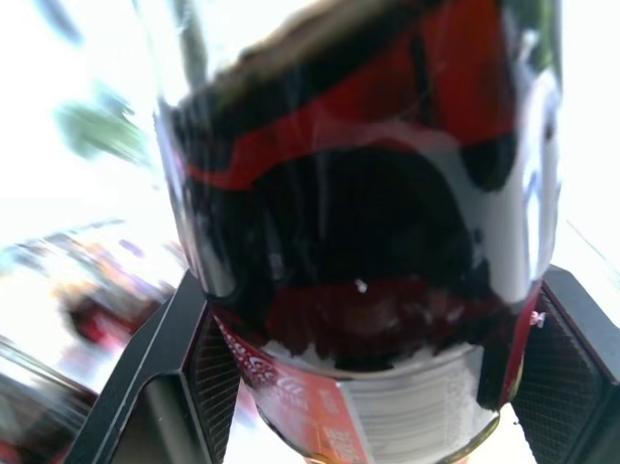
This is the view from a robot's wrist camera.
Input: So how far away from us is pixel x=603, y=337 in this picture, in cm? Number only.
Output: 6
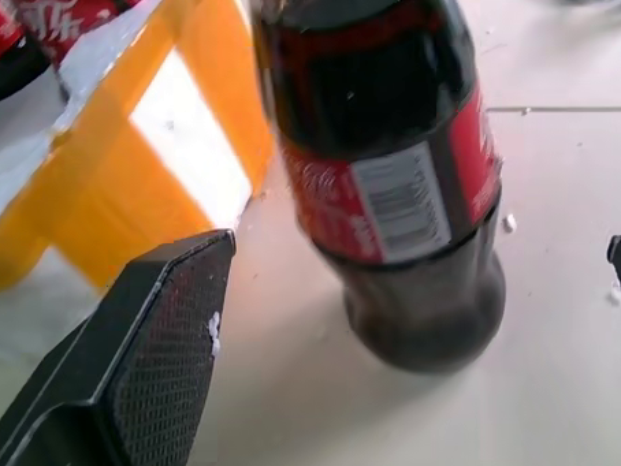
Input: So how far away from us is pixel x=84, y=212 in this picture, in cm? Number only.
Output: 17
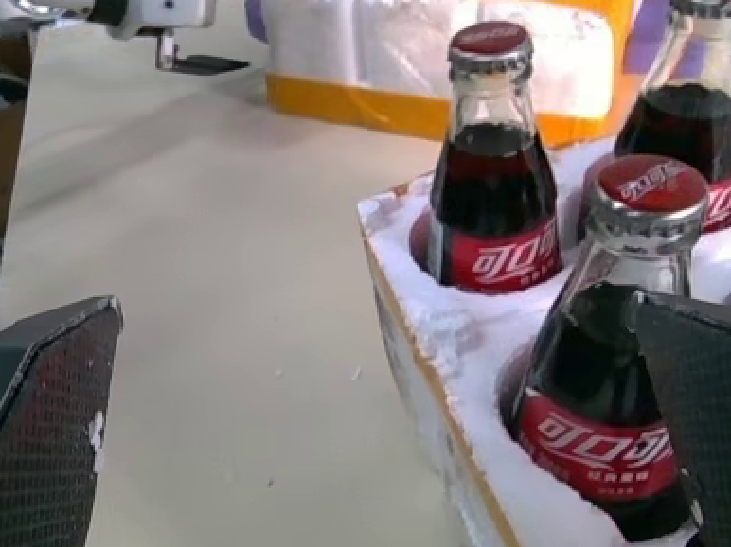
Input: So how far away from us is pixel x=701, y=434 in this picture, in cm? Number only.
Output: 9
